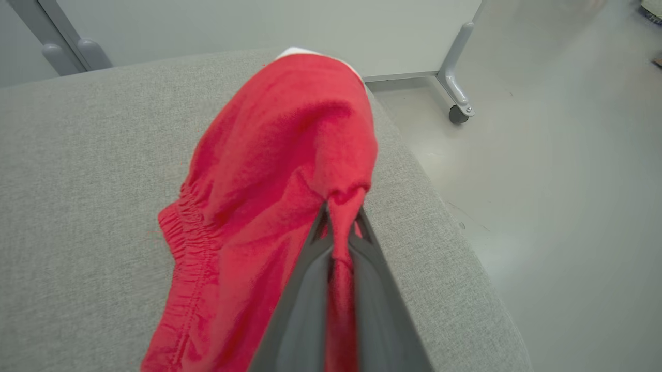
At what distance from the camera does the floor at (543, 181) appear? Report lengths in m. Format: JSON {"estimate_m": 0.841}
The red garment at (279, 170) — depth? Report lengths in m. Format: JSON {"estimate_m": 0.117}
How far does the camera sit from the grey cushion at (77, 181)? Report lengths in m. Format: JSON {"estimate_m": 0.201}
